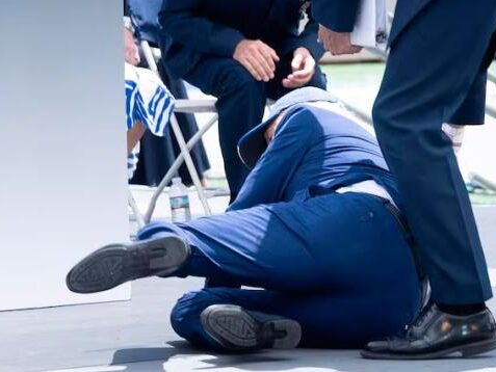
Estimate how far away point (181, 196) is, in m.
13.48
